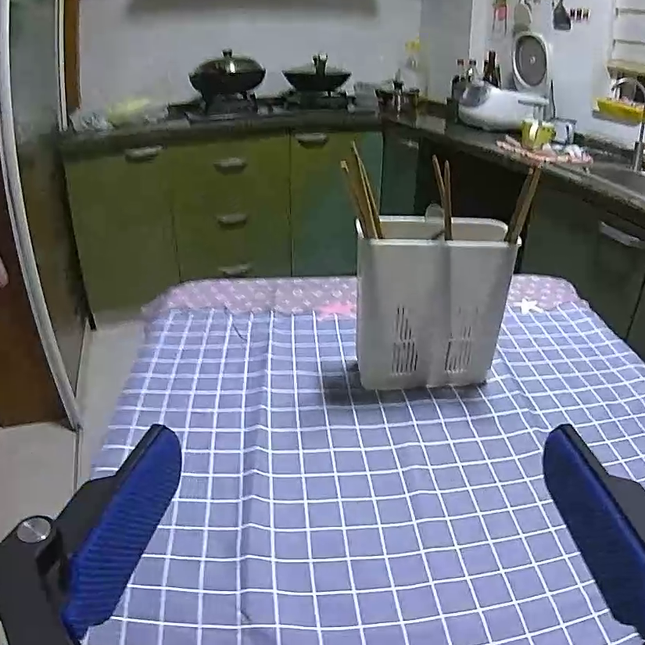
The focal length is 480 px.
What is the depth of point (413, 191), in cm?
177.6
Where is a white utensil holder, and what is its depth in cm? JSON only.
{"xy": [433, 299], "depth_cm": 42.7}
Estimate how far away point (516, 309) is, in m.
0.633
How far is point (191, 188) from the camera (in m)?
1.702
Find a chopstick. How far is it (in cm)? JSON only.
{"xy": [515, 227], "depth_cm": 40.2}
